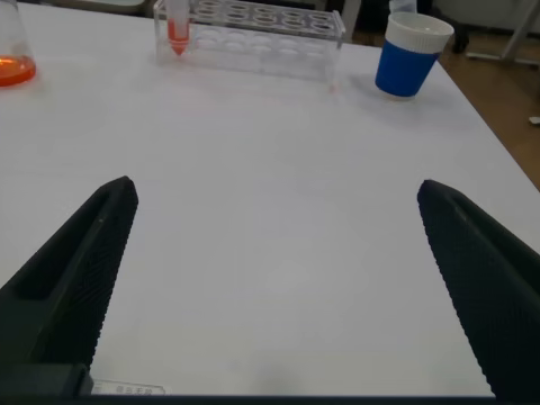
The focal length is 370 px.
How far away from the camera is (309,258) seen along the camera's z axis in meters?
0.286

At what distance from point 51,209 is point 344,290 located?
23.9cm

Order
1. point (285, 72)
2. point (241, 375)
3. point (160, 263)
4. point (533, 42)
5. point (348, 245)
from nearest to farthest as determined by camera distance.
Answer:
point (241, 375) → point (160, 263) → point (348, 245) → point (285, 72) → point (533, 42)

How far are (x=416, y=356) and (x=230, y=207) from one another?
177mm

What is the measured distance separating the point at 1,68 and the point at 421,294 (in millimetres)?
480

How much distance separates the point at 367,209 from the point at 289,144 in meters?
0.113

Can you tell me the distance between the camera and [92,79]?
1.457 feet

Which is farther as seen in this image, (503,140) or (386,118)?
(503,140)

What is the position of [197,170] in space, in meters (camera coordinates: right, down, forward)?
(-0.069, -0.030, 0.345)

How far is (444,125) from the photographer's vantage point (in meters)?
0.468

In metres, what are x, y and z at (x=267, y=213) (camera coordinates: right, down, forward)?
(-0.003, 0.009, 0.315)

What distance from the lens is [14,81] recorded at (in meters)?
0.407

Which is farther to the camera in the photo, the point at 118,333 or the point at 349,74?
the point at 349,74

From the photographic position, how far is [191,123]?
40.2cm

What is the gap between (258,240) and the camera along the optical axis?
0.958 ft

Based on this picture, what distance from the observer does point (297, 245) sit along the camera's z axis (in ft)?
0.964

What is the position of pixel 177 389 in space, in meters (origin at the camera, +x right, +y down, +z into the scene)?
(-0.053, 0.107, 0.204)

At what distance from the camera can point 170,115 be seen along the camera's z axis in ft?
1.337

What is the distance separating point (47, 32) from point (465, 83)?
2.540 m

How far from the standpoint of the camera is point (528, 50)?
10.353 ft

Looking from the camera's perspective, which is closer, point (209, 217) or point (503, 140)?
point (209, 217)

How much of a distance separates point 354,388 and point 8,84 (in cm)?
47.2

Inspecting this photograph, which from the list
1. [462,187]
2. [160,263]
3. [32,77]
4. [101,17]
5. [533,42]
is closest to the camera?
[160,263]
